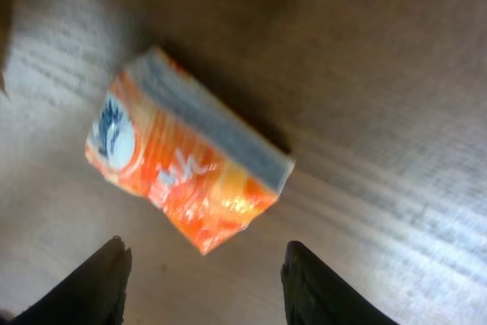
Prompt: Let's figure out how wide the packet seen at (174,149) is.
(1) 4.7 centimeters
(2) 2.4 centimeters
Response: (1)

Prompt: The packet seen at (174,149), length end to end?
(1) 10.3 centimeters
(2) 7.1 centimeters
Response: (2)

